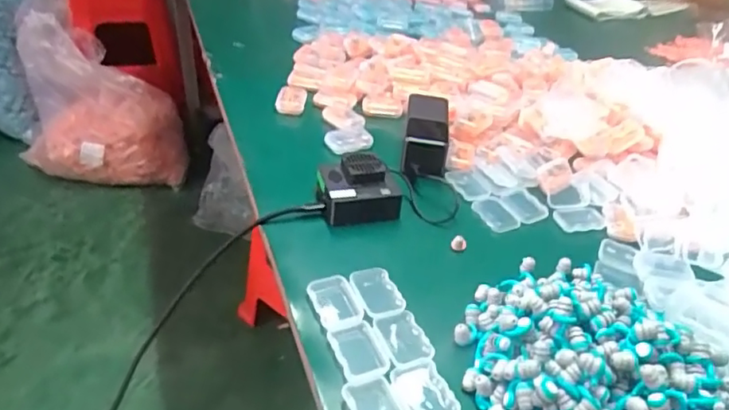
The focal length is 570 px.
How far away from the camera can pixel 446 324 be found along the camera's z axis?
528 millimetres

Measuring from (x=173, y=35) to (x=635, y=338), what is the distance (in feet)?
7.221

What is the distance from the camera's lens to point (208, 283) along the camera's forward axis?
1708 millimetres

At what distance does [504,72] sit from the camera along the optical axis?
0.844m

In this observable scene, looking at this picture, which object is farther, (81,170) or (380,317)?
(81,170)

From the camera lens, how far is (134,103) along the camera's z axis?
197.4cm

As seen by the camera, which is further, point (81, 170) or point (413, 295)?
point (81, 170)

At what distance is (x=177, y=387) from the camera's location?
1287 millimetres

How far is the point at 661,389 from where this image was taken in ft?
1.195

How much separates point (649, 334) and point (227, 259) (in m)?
1.498

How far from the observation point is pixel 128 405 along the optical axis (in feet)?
4.070

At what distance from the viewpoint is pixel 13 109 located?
2162 mm

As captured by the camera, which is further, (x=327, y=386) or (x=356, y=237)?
(x=356, y=237)

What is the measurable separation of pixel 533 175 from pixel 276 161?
354mm

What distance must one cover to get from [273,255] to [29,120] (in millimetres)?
1956

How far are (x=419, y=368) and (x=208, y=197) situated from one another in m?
1.513

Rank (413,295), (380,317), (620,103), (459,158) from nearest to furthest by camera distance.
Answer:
(380,317)
(413,295)
(459,158)
(620,103)

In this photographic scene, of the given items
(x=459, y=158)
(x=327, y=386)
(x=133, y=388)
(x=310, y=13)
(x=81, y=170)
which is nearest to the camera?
(x=327, y=386)

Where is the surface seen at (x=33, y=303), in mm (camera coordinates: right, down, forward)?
(-818, 247, 1502)

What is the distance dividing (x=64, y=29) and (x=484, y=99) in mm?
1562

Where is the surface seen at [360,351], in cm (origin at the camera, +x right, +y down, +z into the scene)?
(-0.2, 12.4, 48.3)

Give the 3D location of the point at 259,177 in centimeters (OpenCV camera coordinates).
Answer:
(-14.7, -3.8, 82.4)

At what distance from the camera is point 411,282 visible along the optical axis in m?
0.551
